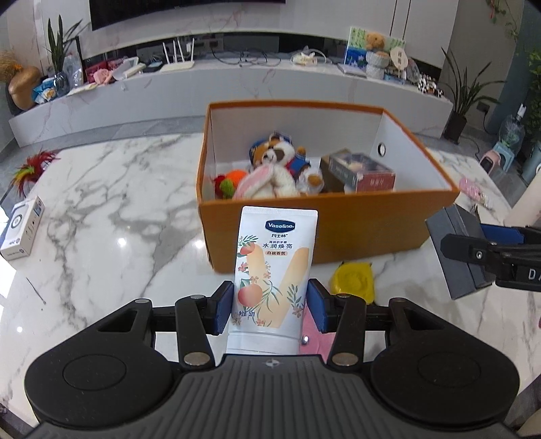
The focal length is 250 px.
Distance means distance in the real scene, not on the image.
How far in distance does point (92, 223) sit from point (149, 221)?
0.105m

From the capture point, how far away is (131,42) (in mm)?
1116

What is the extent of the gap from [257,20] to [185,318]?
1626mm

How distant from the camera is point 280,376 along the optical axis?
5.6 centimetres

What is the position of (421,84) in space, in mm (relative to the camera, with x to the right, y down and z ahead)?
(991, -935, 1264)

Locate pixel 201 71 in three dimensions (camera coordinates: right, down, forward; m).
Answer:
(-0.384, -0.841, 1.151)

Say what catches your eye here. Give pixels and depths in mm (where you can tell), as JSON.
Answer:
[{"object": "red carton", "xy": [366, 172], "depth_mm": 275}, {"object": "orange box", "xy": [338, 229], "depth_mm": 252}, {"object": "pink wallet", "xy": [314, 334]}, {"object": "white carton", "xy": [22, 228]}, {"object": "tube", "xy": [274, 269], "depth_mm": 141}, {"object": "yellow tape", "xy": [353, 280], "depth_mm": 270}]

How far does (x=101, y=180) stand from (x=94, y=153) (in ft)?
0.416

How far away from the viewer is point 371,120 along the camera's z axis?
0.385 m

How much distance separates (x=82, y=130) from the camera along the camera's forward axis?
1.302m

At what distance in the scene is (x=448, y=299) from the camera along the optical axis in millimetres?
274

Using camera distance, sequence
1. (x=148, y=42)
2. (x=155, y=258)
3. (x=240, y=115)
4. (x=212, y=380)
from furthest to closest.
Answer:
(x=148, y=42)
(x=240, y=115)
(x=155, y=258)
(x=212, y=380)

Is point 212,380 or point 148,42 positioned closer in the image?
point 212,380

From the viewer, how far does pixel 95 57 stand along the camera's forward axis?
3.743 ft

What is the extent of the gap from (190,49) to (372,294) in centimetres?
158.3

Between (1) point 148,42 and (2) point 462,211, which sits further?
(1) point 148,42

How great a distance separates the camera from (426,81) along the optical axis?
1239mm

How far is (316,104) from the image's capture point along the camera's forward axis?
355 mm
